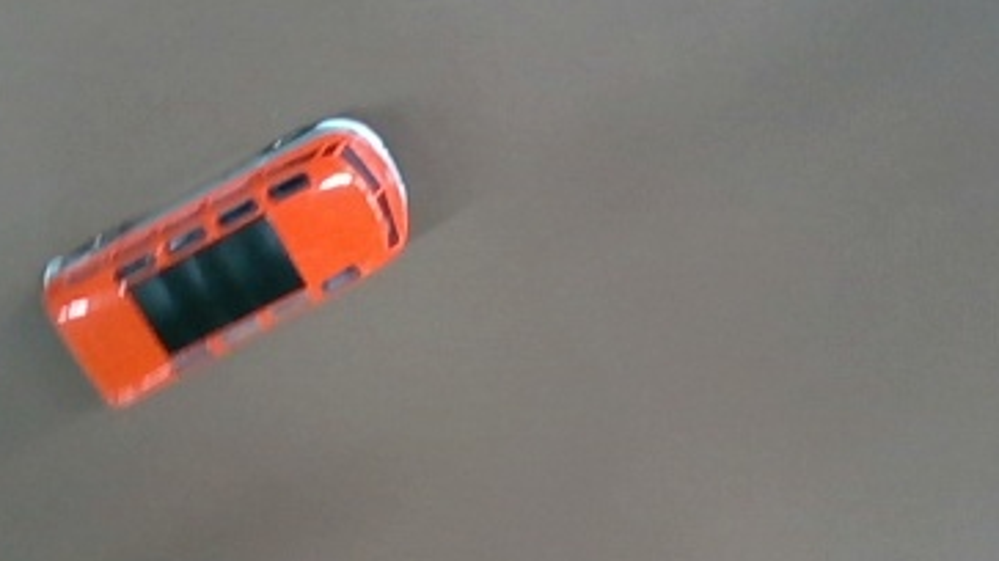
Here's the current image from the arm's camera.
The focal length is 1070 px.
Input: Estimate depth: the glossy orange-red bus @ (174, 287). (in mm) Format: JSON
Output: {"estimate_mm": 338}
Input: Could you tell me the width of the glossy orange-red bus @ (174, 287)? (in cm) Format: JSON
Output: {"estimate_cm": 5.1}
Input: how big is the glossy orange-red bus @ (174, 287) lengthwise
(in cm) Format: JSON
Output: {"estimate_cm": 12.4}
